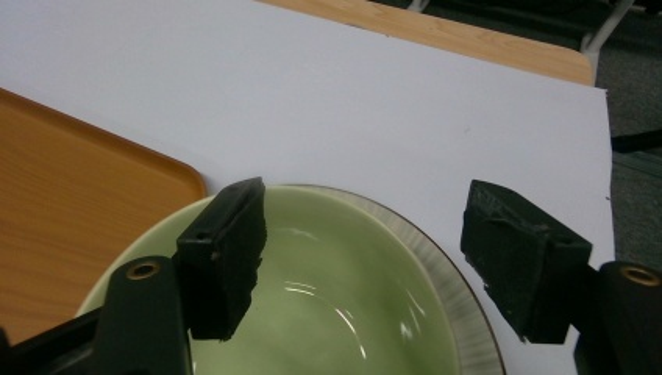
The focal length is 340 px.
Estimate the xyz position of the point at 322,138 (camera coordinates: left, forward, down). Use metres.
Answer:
(0.006, 0.253, -0.036)

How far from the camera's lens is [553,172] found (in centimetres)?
23.7

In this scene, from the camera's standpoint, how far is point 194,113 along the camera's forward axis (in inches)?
10.55

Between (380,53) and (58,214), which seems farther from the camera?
(380,53)

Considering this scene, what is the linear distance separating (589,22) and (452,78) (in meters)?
1.757

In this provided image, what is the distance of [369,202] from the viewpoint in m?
0.186

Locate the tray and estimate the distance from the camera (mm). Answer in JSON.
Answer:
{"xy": [77, 194], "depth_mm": 220}

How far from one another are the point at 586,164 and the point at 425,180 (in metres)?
0.121

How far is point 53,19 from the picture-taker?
0.349 metres

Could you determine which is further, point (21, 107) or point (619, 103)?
point (619, 103)

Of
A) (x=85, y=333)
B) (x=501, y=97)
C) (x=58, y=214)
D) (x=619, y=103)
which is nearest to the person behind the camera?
(x=85, y=333)

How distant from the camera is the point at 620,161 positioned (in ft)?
3.633

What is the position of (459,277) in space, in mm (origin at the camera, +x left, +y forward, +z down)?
(-60, 158, 42)

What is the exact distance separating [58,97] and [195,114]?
0.392ft

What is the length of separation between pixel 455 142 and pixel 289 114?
128 mm

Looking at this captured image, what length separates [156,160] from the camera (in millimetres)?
231

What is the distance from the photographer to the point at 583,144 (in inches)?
10.01

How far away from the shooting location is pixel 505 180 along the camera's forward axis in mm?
232
